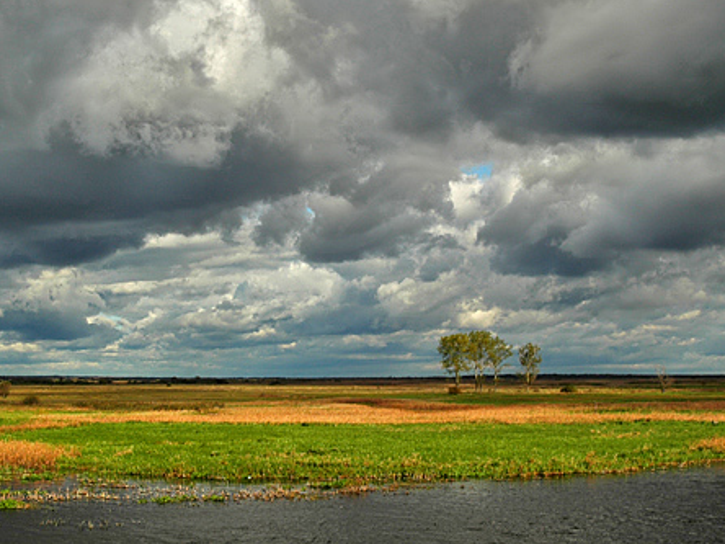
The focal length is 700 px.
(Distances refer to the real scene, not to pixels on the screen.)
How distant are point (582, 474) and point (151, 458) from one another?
28.6 metres

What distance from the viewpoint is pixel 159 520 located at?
1219 inches

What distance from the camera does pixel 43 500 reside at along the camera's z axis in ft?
113

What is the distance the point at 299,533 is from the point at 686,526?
17.1 meters

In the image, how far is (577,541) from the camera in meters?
29.9

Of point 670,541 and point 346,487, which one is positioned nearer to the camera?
point 670,541

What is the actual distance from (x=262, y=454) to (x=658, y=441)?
3365 cm

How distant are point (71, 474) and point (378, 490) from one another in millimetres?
19565

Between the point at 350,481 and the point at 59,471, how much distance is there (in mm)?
18804

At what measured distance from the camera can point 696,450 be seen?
57203 millimetres

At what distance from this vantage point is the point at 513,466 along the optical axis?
47.0 m

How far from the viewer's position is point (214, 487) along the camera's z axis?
39.0m

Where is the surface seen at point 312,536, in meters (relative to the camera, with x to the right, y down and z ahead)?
(-2.13, 10.83, 29.05)

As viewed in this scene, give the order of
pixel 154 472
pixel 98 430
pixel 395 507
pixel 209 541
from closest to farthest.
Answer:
pixel 209 541
pixel 395 507
pixel 154 472
pixel 98 430

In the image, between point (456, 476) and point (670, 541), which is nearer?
point (670, 541)

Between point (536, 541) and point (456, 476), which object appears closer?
point (536, 541)

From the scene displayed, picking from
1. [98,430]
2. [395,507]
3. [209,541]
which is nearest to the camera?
[209,541]

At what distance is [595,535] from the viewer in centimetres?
3113

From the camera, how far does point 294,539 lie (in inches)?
1121

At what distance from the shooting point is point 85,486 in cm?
3895

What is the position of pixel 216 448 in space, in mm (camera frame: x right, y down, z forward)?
(-11541, 13863, 54465)

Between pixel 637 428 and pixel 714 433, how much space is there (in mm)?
7686

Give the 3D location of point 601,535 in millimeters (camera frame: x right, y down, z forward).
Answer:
(9793, 10968, 31178)
